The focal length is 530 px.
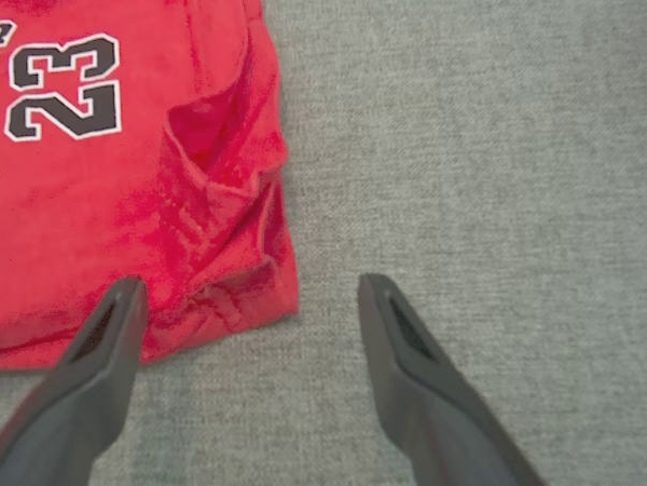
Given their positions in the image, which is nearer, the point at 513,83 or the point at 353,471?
the point at 353,471

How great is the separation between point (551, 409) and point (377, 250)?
0.048 metres

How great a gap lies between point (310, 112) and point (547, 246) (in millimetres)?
66

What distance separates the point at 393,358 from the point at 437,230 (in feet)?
0.166

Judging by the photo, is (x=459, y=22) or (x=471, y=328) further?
(x=459, y=22)

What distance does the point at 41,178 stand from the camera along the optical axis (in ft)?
0.407

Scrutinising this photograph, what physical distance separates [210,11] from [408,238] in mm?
81

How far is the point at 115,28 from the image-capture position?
148 millimetres

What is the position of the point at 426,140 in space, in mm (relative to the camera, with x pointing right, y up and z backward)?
(25, 26, -141)

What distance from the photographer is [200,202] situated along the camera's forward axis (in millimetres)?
104

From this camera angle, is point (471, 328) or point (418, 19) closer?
point (471, 328)

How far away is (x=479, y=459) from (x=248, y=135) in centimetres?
7.9

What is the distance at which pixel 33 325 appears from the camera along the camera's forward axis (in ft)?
0.356

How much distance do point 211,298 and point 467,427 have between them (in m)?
0.056

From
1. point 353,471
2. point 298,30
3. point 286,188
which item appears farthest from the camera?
point 298,30

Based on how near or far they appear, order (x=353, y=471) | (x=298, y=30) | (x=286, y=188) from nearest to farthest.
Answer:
(x=353, y=471) < (x=286, y=188) < (x=298, y=30)

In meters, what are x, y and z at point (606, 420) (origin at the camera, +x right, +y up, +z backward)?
(0.057, -0.036, -0.117)

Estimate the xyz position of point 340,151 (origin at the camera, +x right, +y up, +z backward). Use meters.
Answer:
(0.004, 0.023, -0.139)

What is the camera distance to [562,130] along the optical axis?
143 millimetres

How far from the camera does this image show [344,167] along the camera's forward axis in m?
0.137

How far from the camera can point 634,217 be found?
13.4cm

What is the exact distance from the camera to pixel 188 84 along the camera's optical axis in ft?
0.460

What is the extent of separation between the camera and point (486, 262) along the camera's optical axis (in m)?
0.129
